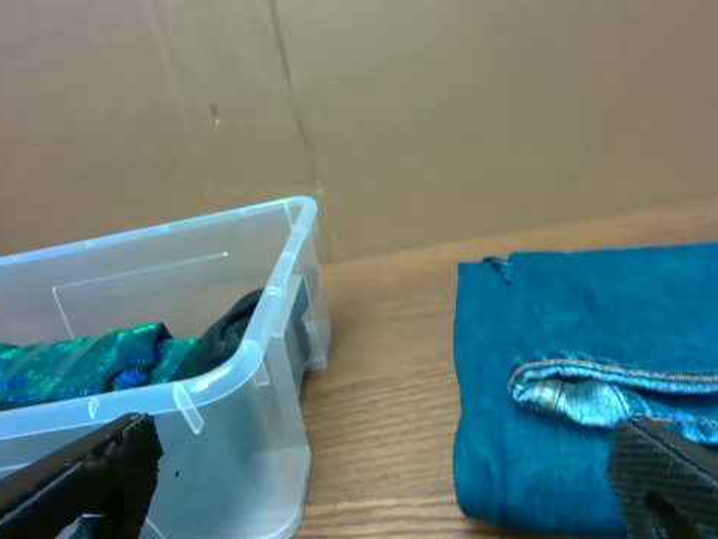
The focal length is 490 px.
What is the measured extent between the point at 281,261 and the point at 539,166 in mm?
381

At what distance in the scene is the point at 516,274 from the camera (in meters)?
0.375

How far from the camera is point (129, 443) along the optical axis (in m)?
0.088

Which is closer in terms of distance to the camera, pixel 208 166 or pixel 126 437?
pixel 126 437

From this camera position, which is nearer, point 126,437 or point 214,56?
point 126,437

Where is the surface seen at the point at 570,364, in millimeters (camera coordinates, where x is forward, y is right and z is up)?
(264, 118, -53)

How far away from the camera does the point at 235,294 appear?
1.626 ft

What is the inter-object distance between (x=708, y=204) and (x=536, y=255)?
11.78 inches

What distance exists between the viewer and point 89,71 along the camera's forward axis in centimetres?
57.7

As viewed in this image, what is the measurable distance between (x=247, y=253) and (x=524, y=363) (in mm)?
291

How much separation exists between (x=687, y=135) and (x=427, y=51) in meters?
0.321

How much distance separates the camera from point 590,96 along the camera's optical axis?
21.28 inches

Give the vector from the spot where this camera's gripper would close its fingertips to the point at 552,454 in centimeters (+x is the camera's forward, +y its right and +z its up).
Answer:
(15.7, 9.8, -6.4)

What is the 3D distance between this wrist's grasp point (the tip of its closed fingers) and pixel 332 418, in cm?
29.6

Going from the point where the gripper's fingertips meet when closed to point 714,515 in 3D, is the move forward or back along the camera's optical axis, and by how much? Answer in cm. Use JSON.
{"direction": "back", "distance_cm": 3.0}

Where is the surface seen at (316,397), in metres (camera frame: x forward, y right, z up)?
(0.406, -0.035, -0.106)

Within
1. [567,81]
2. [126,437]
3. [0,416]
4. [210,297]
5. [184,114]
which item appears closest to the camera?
[126,437]

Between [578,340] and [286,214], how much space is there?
10.75 inches

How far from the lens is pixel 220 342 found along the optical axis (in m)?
0.399

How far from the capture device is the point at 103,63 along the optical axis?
573mm

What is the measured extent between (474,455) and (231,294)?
0.311m

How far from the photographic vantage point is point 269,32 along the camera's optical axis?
54.5 cm

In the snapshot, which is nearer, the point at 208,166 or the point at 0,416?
the point at 0,416

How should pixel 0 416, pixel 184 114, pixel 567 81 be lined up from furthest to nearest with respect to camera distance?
pixel 184 114 → pixel 567 81 → pixel 0 416

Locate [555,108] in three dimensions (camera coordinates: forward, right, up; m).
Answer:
(0.549, 0.228, 0.186)

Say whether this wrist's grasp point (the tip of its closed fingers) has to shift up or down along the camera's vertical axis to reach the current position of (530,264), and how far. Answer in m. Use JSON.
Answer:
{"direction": "up", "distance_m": 0.039}

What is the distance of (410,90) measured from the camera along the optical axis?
0.556 metres
